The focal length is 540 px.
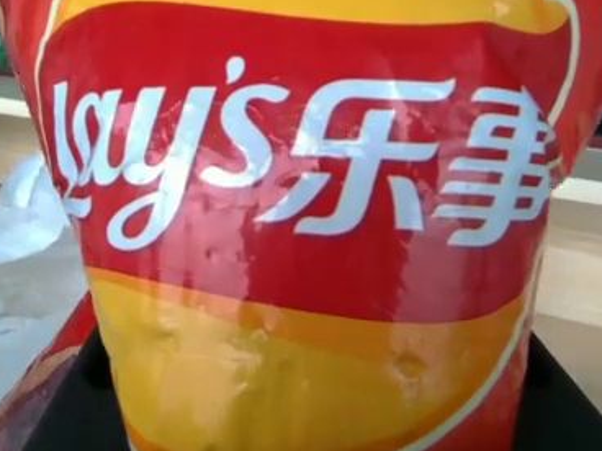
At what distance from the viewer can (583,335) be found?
545 millimetres

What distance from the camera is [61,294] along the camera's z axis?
430mm

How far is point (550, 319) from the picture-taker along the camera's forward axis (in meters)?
0.568

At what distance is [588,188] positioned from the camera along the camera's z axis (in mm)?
445
